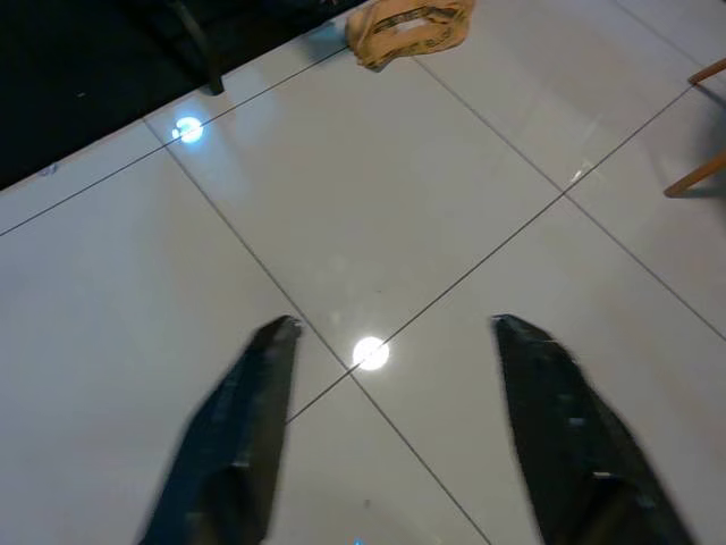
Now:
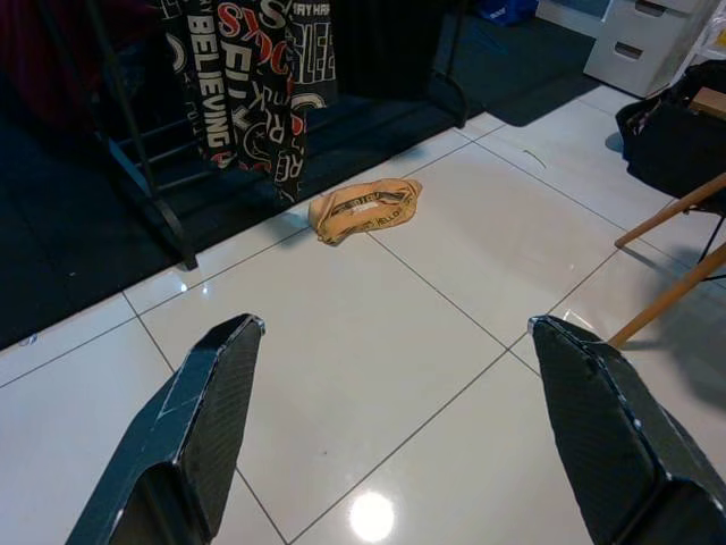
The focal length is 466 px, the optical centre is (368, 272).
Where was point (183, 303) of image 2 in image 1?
[213, 132]
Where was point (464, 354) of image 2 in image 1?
[519, 197]
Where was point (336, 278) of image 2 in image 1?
[381, 109]
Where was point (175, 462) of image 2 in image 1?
on the gripper
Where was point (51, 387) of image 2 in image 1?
[86, 220]
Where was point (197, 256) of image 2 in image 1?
[223, 78]
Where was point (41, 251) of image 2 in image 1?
[38, 65]
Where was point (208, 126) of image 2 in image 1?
out of view
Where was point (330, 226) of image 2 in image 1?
[372, 47]
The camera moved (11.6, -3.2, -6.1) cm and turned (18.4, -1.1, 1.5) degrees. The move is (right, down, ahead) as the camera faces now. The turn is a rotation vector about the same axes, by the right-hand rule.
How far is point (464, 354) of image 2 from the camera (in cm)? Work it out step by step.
Match in image 1: (519, 197)
Lens distortion: small
Without the rotation = (519, 197) rotated by (-18.4, 1.1, -1.5) degrees = (529, 344)
Disparity in x = 529 - 464 = 65 px
Pixels from centre = 529 - 368 = 161 px
Depth = (focal length · move right - pixels from centre · move ahead) / disparity = (466 · 11.6 - 161 · (-6.1)) / 65 = (5405.6 - (-982.1)) / 65 = 6387.7 / 65 = 98.3 cm
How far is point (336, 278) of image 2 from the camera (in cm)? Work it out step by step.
Match in image 1: (381, 109)
Lens distortion: small
Without the rotation = (381, 109) rotated by (-18.4, 1.1, -1.5) degrees = (387, 264)
Disparity in x = 387 - 336 = 51 px
Pixels from centre = 387 - 368 = 19 px
Depth = (focal length · move right - pixels from centre · move ahead) / disparity = (466 · 11.6 - 19 · (-6.1)) / 51 = (5405.6 - (-115.9)) / 51 = 5521.5 / 51 = 108.3 cm
